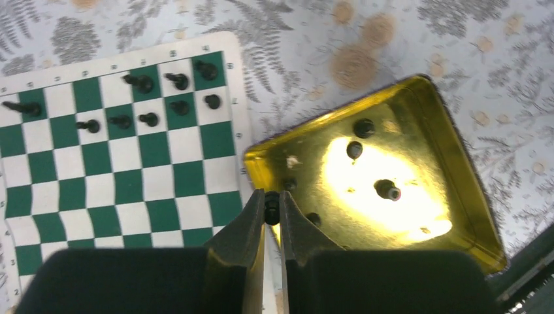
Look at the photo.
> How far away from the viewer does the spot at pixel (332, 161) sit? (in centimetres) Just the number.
28.2
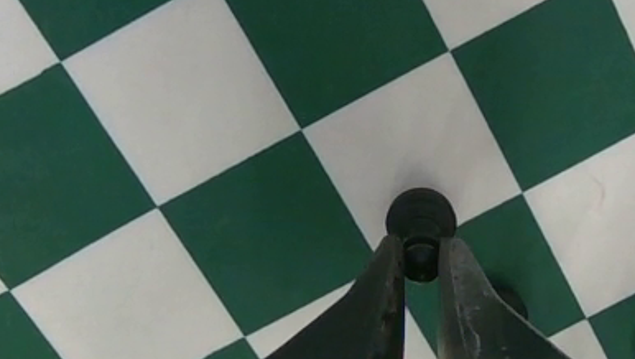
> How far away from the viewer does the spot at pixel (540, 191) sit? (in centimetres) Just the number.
16.0
